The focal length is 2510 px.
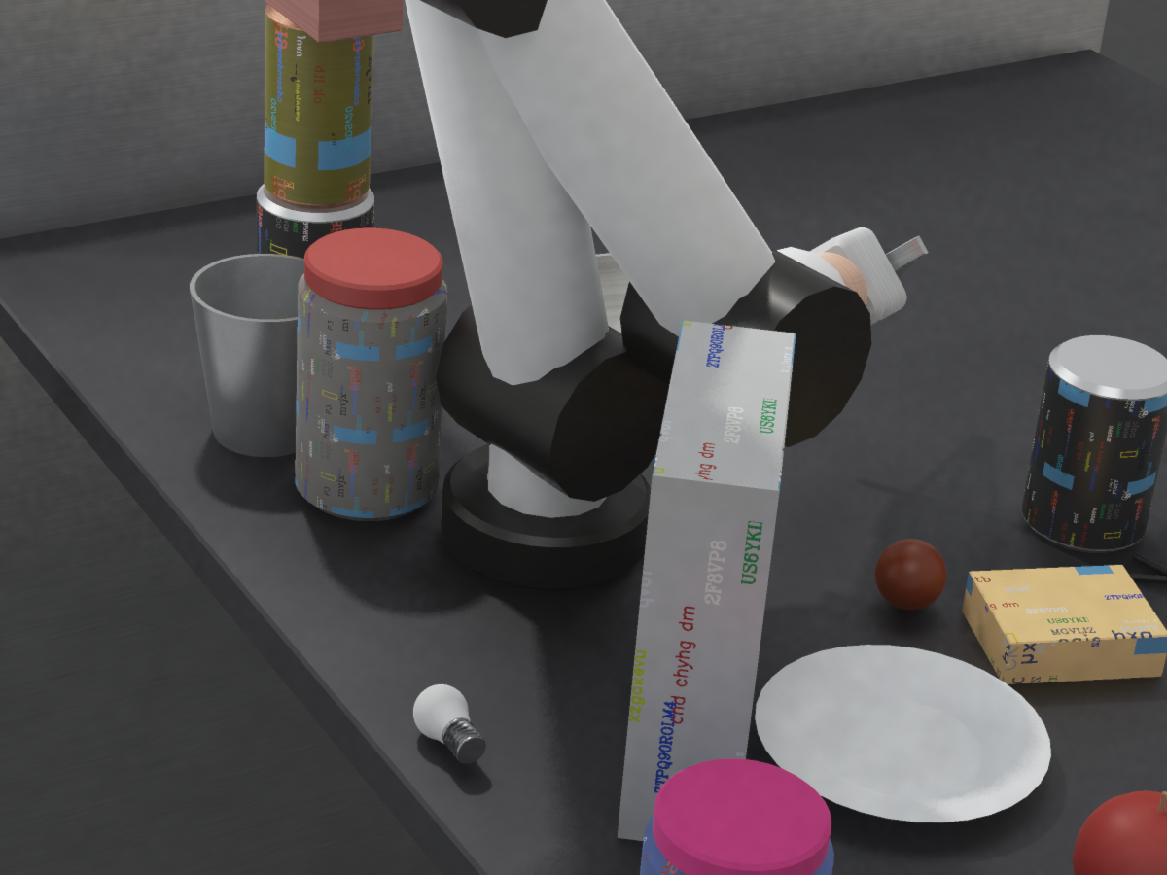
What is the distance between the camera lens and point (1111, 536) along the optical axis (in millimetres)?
1463

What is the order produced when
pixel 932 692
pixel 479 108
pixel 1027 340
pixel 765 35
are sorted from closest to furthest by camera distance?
pixel 479 108 < pixel 932 692 < pixel 1027 340 < pixel 765 35

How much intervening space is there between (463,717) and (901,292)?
15.64 inches

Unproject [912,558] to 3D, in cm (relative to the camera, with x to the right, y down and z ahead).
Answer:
(18.2, 6.7, 138.4)

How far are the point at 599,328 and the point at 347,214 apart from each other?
266 millimetres

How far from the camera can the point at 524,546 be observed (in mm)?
1380

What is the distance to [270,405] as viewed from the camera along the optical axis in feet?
4.854

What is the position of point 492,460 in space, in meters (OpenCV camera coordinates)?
(-0.051, 0.013, 1.406)

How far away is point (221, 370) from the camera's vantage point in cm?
147.3

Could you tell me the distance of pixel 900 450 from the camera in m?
1.563

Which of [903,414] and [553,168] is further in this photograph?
[903,414]

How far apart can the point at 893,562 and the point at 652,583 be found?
0.285 meters

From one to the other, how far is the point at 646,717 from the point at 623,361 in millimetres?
245

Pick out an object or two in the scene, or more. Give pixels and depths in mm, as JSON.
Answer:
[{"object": "ball", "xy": [910, 574], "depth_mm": 1381}, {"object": "jar", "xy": [370, 373], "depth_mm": 1393}]

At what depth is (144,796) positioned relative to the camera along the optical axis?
6.684 feet

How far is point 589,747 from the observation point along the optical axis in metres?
1.275

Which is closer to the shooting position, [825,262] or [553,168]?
[553,168]

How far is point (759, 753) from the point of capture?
1280mm
